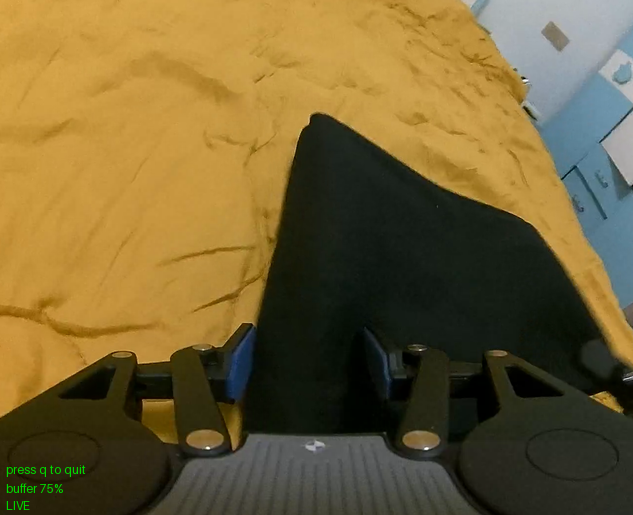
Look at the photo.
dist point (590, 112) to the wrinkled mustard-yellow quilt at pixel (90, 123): 84.2 inches.
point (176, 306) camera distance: 6.3 inches.
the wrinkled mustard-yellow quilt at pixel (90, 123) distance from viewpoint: 7.3 inches.
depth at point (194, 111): 9.2 inches.
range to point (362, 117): 13.2 inches.
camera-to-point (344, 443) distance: 2.5 inches.
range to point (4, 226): 5.2 inches.
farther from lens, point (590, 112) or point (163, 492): Point (590, 112).
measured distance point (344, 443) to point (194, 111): 9.2 inches.
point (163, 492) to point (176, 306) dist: 4.6 inches.
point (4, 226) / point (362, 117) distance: 12.1 inches.
